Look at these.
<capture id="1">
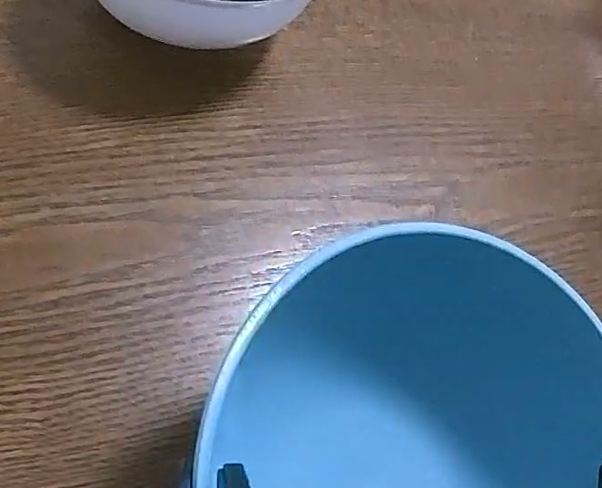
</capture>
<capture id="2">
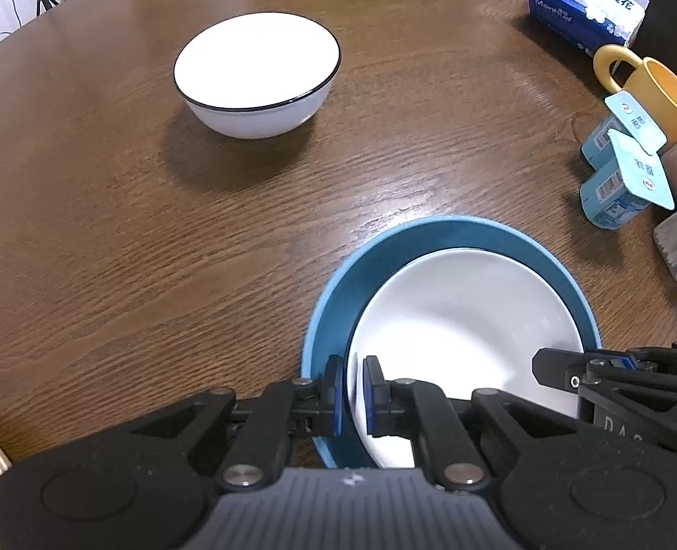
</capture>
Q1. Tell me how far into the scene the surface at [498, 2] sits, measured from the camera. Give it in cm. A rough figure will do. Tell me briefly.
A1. Its depth is about 38 cm.

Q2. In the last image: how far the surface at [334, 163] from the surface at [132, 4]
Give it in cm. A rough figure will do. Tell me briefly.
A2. That's roughly 38 cm.

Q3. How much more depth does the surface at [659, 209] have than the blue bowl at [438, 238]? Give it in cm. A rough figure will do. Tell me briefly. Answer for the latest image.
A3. 11 cm, approximately.

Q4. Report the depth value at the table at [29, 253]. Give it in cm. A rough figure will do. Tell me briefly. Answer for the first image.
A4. That's 24 cm.

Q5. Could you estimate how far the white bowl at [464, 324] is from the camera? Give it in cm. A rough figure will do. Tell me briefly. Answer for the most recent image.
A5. Depth: 18 cm.

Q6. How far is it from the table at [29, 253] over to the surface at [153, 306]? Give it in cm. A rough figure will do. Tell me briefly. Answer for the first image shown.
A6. About 5 cm.

